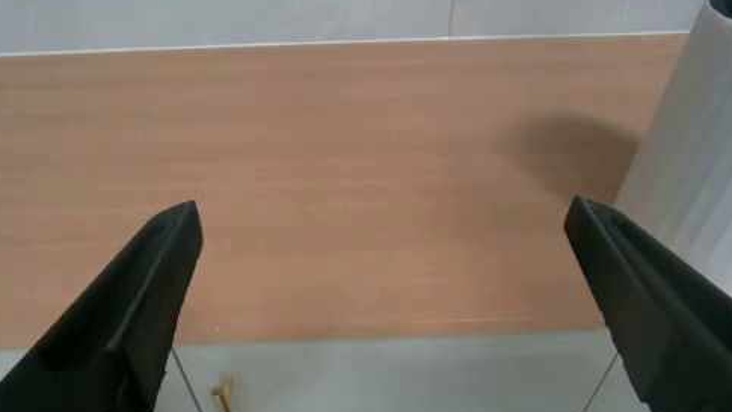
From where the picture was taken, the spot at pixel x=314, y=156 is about 57.5 cm away.
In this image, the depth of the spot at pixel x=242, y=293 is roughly 40.6 cm.
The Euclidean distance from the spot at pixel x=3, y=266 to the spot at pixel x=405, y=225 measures 37.2 cm.
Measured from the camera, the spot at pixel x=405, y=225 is 47.7 cm away.
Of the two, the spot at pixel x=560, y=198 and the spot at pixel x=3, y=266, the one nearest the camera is the spot at pixel x=3, y=266.
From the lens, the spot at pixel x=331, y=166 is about 55.8 cm away.
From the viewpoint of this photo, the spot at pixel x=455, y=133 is 61.8 cm away.
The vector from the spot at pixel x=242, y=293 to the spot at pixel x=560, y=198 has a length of 33.2 cm.
